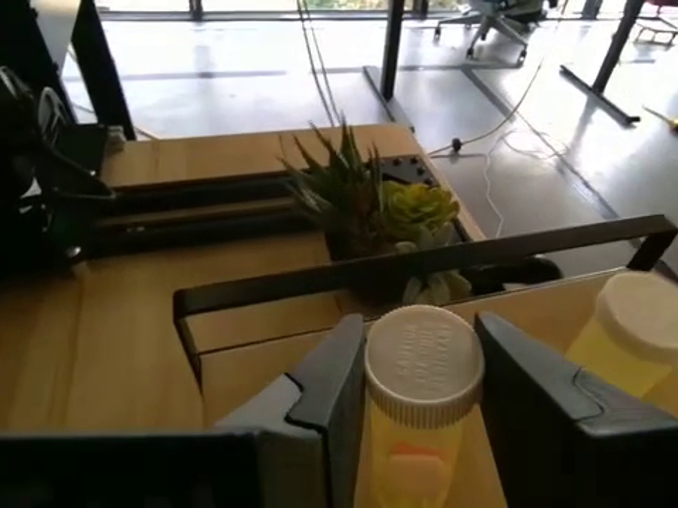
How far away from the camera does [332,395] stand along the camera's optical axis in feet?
0.218

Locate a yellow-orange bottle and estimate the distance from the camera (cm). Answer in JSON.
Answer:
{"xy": [421, 388], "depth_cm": 8.7}

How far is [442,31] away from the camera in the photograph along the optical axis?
3330 mm

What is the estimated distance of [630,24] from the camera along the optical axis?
96.62 inches

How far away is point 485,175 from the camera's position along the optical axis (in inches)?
80.38

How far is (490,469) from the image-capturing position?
140 mm

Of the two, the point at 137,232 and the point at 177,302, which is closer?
the point at 177,302

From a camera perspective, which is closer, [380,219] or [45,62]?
[380,219]

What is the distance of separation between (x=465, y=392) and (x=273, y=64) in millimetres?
2972

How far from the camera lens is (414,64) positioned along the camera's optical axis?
2.898m

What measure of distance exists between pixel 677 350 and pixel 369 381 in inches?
3.04

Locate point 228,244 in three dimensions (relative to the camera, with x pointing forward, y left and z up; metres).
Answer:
(0.421, 0.098, 0.008)

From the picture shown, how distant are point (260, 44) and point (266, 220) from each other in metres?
2.930

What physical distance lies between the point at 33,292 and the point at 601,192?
7.160ft

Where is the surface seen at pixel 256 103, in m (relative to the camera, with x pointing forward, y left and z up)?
(2.435, 0.426, 0.788)

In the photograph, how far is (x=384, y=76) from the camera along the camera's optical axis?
8.060ft

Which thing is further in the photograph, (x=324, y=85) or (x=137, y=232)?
(x=324, y=85)

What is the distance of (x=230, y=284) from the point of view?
0.486 ft
